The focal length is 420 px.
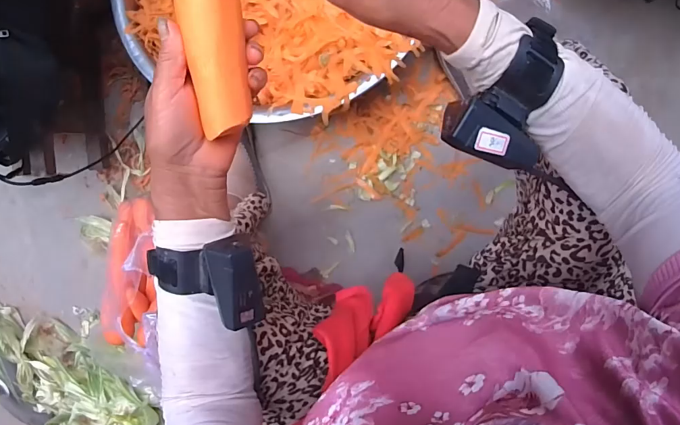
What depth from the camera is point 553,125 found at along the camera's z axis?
0.818ft

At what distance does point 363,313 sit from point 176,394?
0.825 feet

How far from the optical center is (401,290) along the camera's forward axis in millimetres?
534

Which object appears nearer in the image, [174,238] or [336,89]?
[174,238]

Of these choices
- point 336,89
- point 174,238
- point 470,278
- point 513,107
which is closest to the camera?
point 513,107

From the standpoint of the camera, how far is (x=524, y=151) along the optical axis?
0.845 feet

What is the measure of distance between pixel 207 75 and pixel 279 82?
34.0cm

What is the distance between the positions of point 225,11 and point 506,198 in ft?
2.11

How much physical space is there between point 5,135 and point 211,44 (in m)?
0.40

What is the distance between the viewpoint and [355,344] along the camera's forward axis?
0.45 m

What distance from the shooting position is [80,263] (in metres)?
0.83

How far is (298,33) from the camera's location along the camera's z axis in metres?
0.55

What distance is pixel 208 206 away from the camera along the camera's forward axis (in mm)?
296

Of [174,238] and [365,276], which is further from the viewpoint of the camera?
[365,276]

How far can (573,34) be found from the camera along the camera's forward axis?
62.4cm

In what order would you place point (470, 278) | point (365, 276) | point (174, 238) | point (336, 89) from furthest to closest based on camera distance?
1. point (365, 276)
2. point (336, 89)
3. point (470, 278)
4. point (174, 238)

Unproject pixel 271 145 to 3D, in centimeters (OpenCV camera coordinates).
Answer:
(-12.5, -12.2, 74.4)

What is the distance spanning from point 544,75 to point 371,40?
0.39 m

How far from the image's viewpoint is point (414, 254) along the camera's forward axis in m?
0.77

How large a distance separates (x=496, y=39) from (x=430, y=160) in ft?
1.73

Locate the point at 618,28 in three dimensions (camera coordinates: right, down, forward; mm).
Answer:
(569, -309, 621)

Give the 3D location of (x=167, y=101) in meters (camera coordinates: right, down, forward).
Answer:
(-0.115, -0.073, 0.254)

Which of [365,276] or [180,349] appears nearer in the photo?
[180,349]
